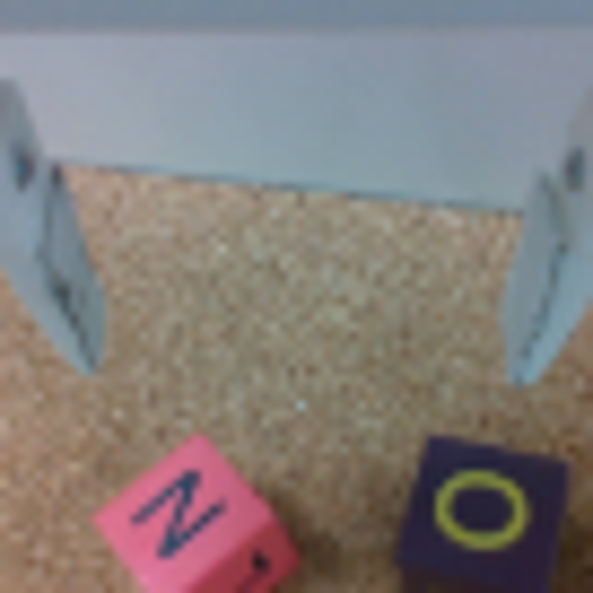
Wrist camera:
Query: What's the 3D distance the red cube at (178,527) to the purple block at (483,510)?
Result: 7.4 cm
Query: What's the 3D distance the point at (518,545) to the point at (161,370)?
Result: 13.4 cm
Query: What's the 3D distance the point at (231,126) to the point at (536,135)?
Result: 10.6 cm
Query: What's the 3D distance the point at (257,457) to the point at (100,82)?
Result: 15.6 cm
Query: The point at (100,82) and the purple block at (483,510): which is further from the camera?
Result: the point at (100,82)
